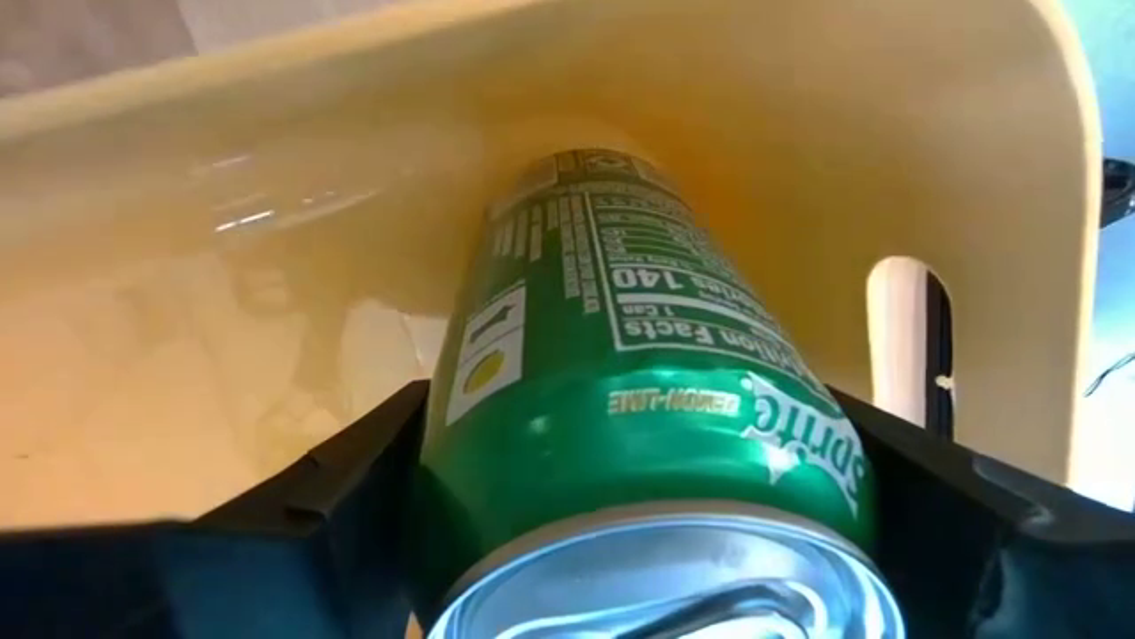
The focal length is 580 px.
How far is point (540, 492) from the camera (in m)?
0.064
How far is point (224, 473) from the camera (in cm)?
17.5
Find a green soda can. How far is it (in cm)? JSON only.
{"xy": [619, 338], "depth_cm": 7.3}
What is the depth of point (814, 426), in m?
0.071
